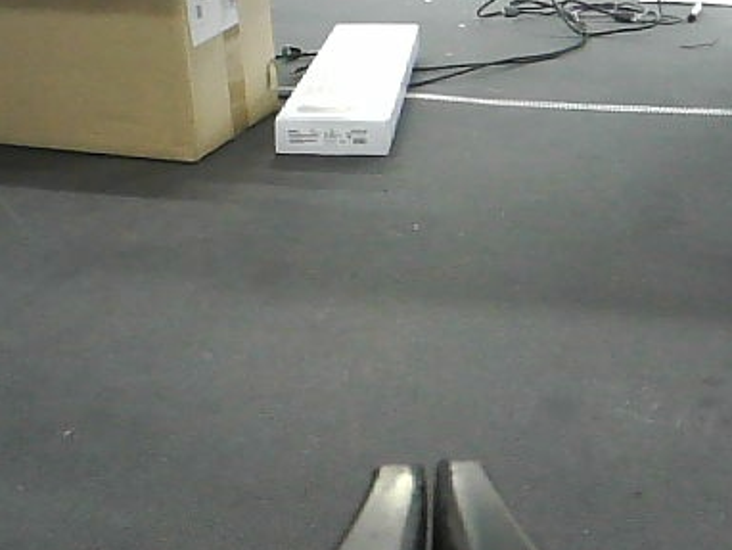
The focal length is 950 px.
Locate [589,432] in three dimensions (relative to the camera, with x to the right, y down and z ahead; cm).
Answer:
(14.8, 10.4, 61.9)

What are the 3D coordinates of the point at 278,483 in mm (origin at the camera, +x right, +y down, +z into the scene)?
(-53, 128, 583)

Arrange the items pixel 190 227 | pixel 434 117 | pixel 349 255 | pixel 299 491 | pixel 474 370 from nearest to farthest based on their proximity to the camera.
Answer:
1. pixel 299 491
2. pixel 474 370
3. pixel 349 255
4. pixel 190 227
5. pixel 434 117

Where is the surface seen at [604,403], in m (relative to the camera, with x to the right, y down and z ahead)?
(0.165, 0.089, 0.648)

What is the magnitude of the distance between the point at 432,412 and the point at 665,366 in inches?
7.21

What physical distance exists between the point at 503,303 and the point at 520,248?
0.119m

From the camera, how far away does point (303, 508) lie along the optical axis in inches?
22.11

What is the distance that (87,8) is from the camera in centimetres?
108.9

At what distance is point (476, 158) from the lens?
113.2cm

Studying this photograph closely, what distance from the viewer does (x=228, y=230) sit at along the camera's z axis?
0.952 m

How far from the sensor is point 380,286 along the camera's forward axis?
0.828 m

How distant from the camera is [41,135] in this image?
1183 mm

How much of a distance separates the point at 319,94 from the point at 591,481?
0.766m

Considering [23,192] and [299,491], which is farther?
[23,192]

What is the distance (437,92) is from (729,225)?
1.914 ft

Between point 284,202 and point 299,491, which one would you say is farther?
point 284,202

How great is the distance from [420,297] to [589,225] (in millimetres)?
234

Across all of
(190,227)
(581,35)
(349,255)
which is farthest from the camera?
(581,35)

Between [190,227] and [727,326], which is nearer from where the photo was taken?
[727,326]

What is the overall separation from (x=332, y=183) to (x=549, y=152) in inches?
10.83

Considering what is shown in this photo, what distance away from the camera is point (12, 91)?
1167mm

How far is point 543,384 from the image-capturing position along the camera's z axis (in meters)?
0.674

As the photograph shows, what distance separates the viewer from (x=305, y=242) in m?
0.923
